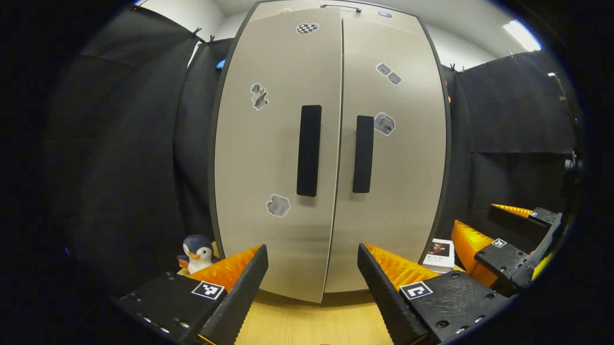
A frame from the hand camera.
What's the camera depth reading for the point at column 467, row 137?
51.7cm
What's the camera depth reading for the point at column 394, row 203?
21.2cm
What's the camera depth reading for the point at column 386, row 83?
19.5cm
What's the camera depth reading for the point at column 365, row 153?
20.2cm
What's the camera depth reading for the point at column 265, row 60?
20.0cm
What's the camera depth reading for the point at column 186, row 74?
62.9cm
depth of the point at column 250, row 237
23.3cm
